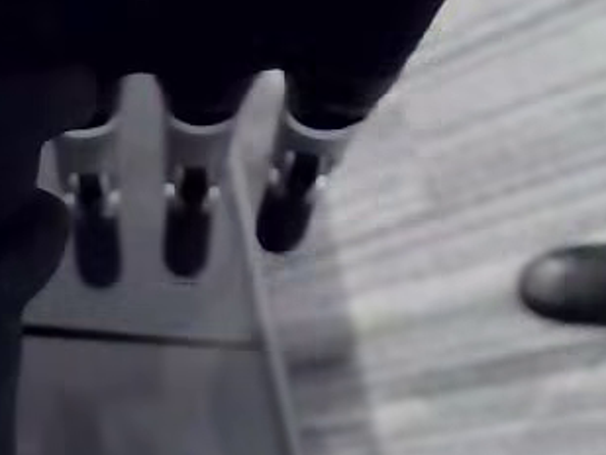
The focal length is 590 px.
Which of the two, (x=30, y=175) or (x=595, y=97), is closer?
(x=30, y=175)

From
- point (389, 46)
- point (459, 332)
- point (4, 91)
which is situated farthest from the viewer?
point (459, 332)

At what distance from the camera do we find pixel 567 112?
0.600 m

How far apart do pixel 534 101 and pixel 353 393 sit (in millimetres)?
307

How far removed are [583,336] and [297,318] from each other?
0.820 feet

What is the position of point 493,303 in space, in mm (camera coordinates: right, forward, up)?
(170, 588, -72)

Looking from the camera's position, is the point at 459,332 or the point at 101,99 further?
the point at 459,332

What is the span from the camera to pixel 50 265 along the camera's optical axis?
0.067 m

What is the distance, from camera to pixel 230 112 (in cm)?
12.6

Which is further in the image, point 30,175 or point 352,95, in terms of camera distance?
point 352,95

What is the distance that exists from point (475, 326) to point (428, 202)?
0.409 feet

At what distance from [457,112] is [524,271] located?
15.9 centimetres

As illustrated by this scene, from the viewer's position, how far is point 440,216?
2.007ft

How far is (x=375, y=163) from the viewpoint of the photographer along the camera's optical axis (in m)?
0.635

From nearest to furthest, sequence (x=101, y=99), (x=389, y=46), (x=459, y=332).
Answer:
(x=101, y=99) < (x=389, y=46) < (x=459, y=332)

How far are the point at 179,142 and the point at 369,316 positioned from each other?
49.3 cm

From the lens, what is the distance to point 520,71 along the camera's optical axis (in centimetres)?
61.5

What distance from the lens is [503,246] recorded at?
59.4cm

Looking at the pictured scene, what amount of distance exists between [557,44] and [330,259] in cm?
26.4

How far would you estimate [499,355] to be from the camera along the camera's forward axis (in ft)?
1.900

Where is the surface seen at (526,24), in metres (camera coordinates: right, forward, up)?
(0.189, 0.621, 0.173)

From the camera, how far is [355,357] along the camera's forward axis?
0.606m

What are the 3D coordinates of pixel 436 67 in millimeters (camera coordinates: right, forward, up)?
(119, 635, 145)
